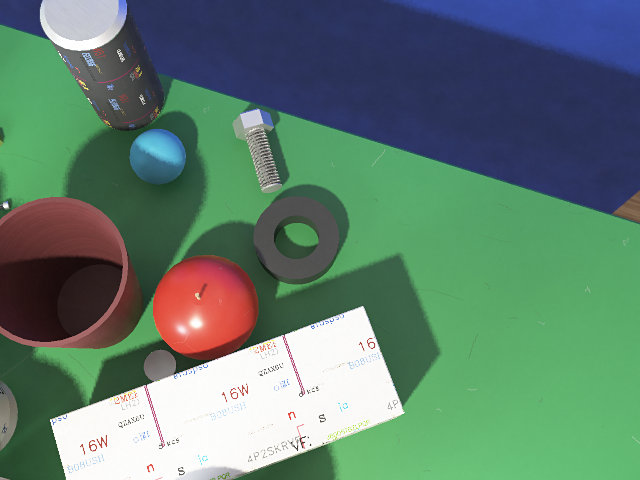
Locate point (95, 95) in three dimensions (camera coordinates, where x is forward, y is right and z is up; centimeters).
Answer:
(56.0, -15.2, 9.8)

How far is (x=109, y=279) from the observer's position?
0.588 m

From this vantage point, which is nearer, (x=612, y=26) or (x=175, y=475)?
(x=175, y=475)

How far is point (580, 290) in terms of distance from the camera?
591 mm

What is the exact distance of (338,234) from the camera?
582 millimetres

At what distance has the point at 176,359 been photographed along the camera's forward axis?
0.578 metres

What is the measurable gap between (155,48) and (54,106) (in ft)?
2.678

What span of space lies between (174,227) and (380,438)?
0.210 meters

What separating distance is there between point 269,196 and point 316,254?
0.063m

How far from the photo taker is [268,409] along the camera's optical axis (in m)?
0.500

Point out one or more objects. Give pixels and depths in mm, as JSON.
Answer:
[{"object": "box", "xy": [237, 409], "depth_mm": 500}, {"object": "can", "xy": [106, 59], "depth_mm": 513}]

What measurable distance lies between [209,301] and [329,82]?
2.768 ft

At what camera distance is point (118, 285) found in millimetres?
587

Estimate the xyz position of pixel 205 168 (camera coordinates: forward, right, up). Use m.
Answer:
(0.615, -0.085, 0.053)

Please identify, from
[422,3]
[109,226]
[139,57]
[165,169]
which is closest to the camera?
[109,226]

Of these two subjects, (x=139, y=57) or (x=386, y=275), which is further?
(x=386, y=275)

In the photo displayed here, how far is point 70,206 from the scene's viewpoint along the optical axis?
0.498 metres

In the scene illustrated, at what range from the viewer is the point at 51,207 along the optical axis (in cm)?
50.0
